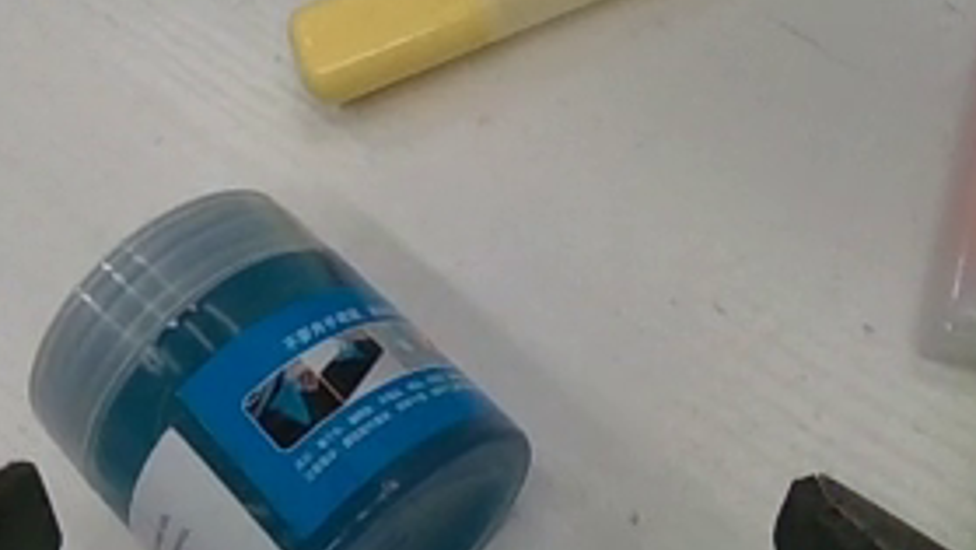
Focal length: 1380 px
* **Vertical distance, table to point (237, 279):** 5.8 centimetres
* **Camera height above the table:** 26.9 centimetres
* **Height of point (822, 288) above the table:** 0.0 centimetres
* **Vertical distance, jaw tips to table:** 12.7 centimetres
